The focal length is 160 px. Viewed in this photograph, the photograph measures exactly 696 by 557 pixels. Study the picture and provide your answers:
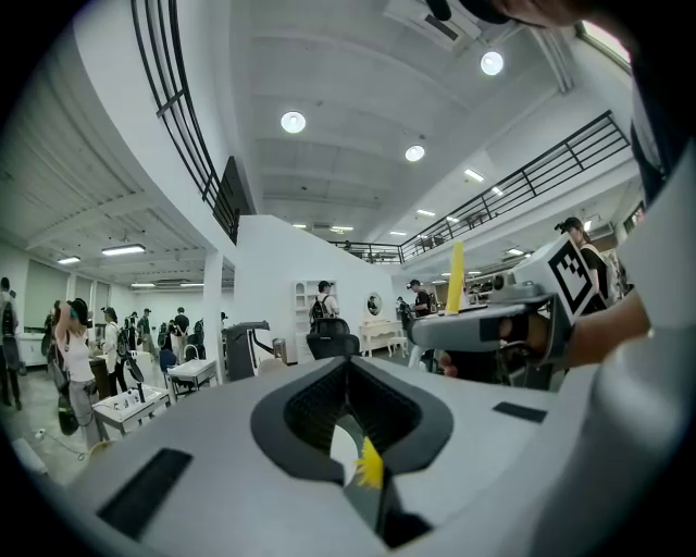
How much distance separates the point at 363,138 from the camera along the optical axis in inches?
163.90

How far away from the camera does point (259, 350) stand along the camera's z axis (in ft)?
6.93

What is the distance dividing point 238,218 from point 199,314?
377.1cm

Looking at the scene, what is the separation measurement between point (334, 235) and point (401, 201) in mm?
3981

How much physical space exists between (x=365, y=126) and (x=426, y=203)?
4415mm

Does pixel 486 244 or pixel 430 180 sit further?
pixel 430 180

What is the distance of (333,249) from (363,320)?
6.390 ft

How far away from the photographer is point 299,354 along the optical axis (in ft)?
9.64

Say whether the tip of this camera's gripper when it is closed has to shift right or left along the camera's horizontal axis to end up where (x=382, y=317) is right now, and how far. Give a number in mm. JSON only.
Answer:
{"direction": "right", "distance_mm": 910}

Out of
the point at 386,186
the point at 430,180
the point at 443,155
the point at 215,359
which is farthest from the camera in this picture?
the point at 386,186

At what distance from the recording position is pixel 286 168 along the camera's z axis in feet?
16.53

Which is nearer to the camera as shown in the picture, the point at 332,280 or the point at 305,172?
the point at 332,280

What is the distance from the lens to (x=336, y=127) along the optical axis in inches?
148.11

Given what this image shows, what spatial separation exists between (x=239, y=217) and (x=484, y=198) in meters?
6.95

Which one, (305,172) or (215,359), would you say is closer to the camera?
(215,359)

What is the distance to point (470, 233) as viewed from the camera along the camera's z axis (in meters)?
3.74

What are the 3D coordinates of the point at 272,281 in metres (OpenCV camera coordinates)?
(-1.696, 0.077, 3.511)

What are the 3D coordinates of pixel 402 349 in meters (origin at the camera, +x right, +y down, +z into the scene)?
(1.307, 1.703, 3.584)

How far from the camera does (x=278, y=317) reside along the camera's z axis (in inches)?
132.62

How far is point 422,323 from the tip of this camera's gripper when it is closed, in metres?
0.06

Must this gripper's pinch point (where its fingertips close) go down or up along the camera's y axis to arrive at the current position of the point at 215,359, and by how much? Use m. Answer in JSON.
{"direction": "down", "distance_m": 1.281}

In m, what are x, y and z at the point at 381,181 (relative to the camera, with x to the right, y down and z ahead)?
(1.383, -3.993, 6.116)

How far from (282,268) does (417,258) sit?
4667 mm

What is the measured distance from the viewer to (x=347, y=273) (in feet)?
13.48

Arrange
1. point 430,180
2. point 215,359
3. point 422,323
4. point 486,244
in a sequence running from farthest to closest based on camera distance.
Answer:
point 430,180 → point 486,244 → point 215,359 → point 422,323

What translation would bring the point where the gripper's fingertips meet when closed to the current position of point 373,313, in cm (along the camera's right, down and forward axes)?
(66.0, 87.6, 402.0)

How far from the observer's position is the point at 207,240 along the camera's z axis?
2068mm
